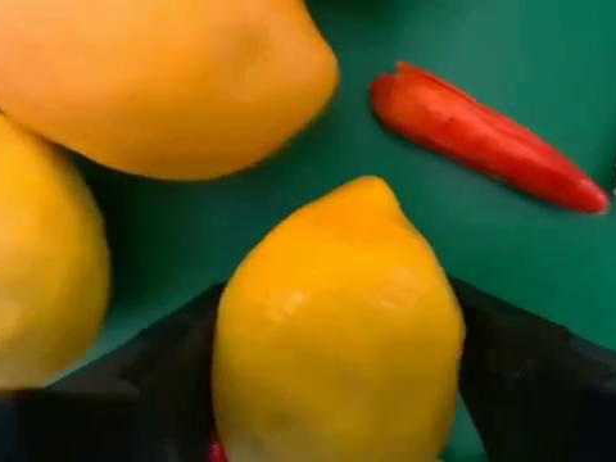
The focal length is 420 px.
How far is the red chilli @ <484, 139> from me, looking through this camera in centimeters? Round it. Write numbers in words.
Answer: Ten centimetres.
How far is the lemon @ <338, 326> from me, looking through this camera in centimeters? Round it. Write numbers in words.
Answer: Seven centimetres.
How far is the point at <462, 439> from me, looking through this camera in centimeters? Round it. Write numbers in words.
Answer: Twelve centimetres.
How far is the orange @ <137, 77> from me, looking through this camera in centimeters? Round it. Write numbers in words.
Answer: Seven centimetres.
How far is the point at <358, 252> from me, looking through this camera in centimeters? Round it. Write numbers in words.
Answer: Eight centimetres.
